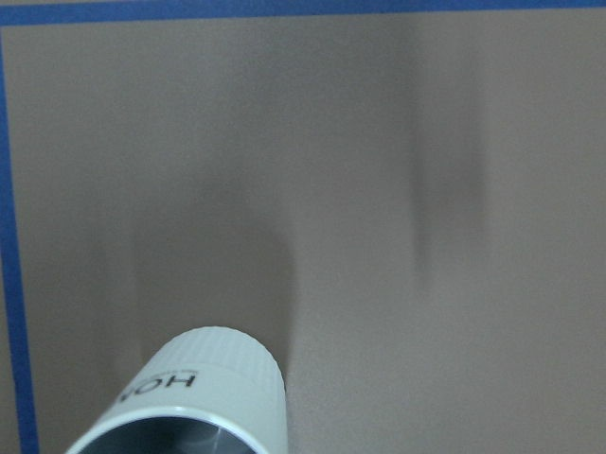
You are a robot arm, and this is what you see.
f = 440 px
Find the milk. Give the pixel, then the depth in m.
I don't see the milk anywhere in the frame.
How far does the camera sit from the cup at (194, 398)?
0.154 metres
